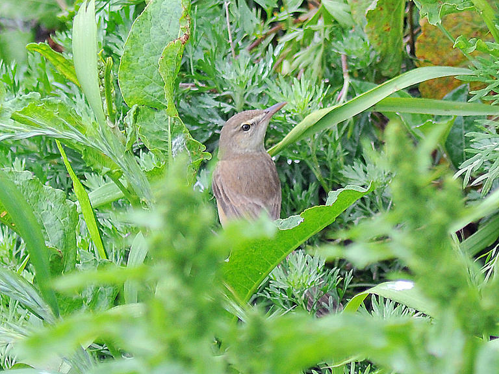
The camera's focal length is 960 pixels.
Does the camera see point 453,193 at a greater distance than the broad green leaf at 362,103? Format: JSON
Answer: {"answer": false}
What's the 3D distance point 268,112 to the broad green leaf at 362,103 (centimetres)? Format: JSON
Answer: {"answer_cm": 11.3}
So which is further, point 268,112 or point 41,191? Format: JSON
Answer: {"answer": "point 268,112"}
